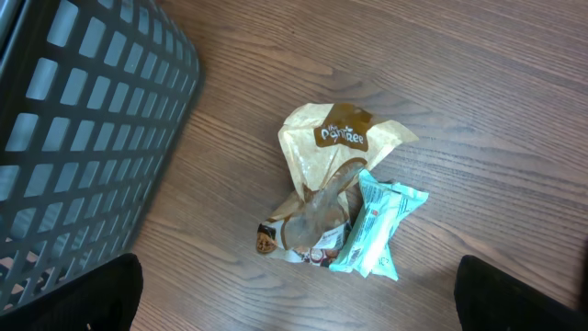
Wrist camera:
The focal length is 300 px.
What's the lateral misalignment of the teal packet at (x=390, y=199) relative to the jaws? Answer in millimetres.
107 mm right
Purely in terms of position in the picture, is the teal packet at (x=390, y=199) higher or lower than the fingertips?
Higher
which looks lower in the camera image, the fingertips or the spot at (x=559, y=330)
The spot at (x=559, y=330)
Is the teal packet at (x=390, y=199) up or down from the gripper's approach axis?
Down
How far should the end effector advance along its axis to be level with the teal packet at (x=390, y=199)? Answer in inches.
About 8.4 in
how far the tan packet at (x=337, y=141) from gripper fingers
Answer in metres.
About 0.230 m
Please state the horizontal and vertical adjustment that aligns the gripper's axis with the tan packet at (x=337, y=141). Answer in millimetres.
44 mm right, 41 mm down
